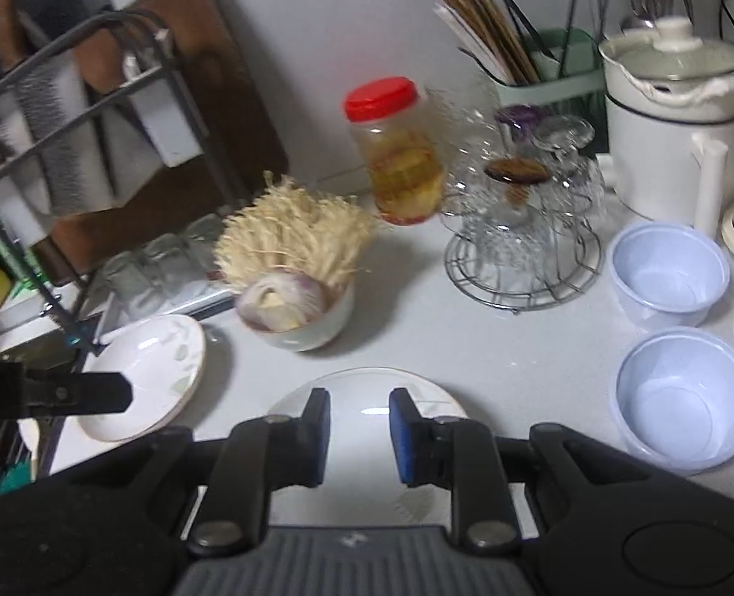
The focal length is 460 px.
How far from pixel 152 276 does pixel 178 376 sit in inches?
7.01

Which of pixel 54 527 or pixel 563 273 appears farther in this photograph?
pixel 563 273

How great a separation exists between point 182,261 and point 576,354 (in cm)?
48.8

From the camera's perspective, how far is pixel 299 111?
1.905 feet

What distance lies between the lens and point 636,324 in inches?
14.72

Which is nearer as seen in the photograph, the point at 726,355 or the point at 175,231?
the point at 726,355

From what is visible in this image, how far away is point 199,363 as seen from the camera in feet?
1.502

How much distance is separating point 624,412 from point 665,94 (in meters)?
0.296

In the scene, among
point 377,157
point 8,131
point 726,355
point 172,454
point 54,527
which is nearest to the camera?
point 54,527

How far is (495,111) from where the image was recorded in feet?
1.505

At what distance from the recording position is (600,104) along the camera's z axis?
503 millimetres

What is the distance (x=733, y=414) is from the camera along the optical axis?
0.859ft

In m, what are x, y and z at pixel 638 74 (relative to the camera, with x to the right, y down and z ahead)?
(0.268, -0.216, 0.362)

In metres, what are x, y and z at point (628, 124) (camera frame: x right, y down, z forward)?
(0.275, -0.179, 0.410)

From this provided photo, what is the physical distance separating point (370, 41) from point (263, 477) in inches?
22.86

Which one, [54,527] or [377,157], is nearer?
[54,527]

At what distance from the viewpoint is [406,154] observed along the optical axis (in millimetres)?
546

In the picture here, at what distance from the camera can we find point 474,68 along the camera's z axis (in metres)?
0.563

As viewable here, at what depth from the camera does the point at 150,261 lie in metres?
0.579

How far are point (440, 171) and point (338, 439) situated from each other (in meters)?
0.359

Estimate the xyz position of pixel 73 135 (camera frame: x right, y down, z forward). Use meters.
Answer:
(-0.310, -0.171, 0.401)

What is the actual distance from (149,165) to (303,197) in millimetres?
181

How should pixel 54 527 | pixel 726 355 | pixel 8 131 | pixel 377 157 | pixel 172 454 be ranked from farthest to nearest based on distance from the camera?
pixel 377 157 → pixel 8 131 → pixel 726 355 → pixel 172 454 → pixel 54 527
